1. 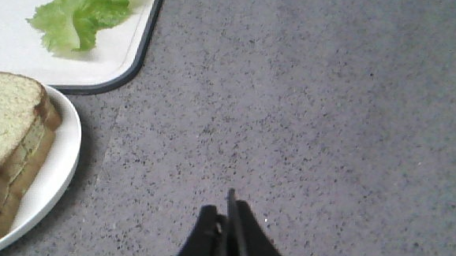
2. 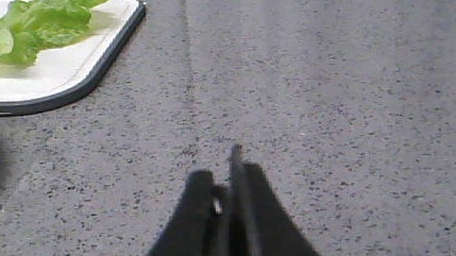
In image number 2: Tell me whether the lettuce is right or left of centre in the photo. Left
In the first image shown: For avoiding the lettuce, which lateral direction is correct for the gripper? Right
